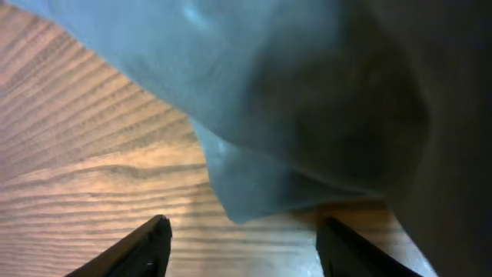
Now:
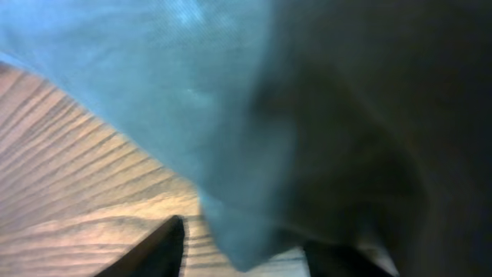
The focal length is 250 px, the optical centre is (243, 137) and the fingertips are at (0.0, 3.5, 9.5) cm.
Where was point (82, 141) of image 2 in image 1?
[73, 88]
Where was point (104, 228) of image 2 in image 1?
[97, 177]
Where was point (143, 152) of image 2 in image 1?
[137, 99]
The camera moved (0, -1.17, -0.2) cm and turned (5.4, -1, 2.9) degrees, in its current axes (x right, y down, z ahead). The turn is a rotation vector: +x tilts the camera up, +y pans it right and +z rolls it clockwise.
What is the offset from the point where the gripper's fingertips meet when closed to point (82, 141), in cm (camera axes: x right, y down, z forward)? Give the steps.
In image 1: (73, 88)
Lens distortion: small
With the camera's turn undone = (73, 88) rotated by (-5.4, 1, -2.9) degrees = (80, 121)
Parallax in y = 121 - 141 = -20 px
Pixels from centre = 121 - 137 = -16 px
Depth = (focal length * move down - pixels from centre * move ahead) / parallax = (250 * (-1.17) - (-16) * (-0.2)) / (-20) = (-292.5 - 3.2) / (-20) = -295.7 / (-20) = 14.8 cm
Right of the camera = (x - centre x) * depth / focal length = (82 - 243) * 14.8 / 250 = -9.5 cm
Down from the camera = (y - centre y) * depth / focal length = (141 - 137) * 14.8 / 250 = 0.2 cm
Offset = (right, down, depth) - fingertips = (-9.5, 0.2, 14.8) - (0.0, 3.5, 9.5) = (-9.5, -3.3, 5.3) cm
If I closed now, would that point be between the fingertips? no
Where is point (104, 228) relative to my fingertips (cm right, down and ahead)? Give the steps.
In image 1: (97, 177)
Lens distortion: small
With the camera's turn undone = (97, 177) rotated by (-5.4, 1, -2.9) degrees = (103, 208)
Parallax in y = 208 - 228 = -20 px
Pixels from centre = 208 - 137 = 71 px
Depth = (focal length * move down - pixels from centre * move ahead) / parallax = (250 * (-1.17) - 71 * (-0.2)) / (-20) = (-292.5 - (-14.2)) / (-20) = -278.3 / (-20) = 13.9 cm
Right of the camera = (x - centre x) * depth / focal length = (104 - 243) * 13.9 / 250 = -7.7 cm
Down from the camera = (y - centre y) * depth / focal length = (228 - 137) * 13.9 / 250 = 5.1 cm
Offset = (right, down, depth) - fingertips = (-7.7, 5.1, 13.9) - (0.0, 3.5, 9.5) = (-7.7, 1.6, 4.4) cm
If I closed now, would that point be between the fingertips? no
